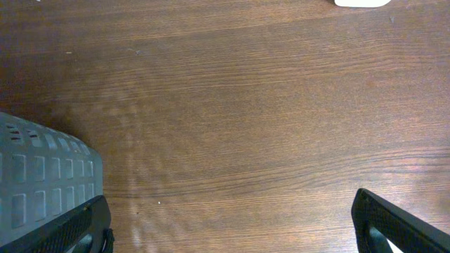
Operator: Does the TCP fall short of the grey perforated basket near (50,166) after 0.3 m along its heading?
Robot: No
Operator: left or right of the jaws: the grey perforated basket near (50,166)
Robot: Left
